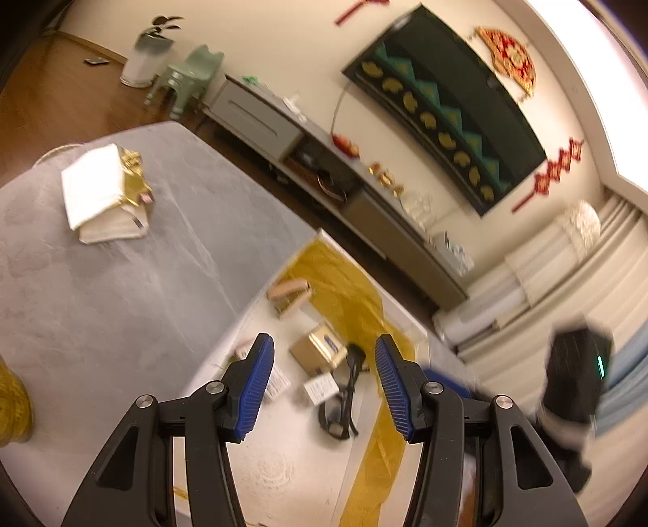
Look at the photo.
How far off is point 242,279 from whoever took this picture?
around 33.7 cm
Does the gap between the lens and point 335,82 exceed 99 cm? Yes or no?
yes
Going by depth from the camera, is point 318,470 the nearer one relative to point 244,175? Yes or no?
yes
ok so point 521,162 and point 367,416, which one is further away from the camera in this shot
point 521,162
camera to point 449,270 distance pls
around 168.7 cm
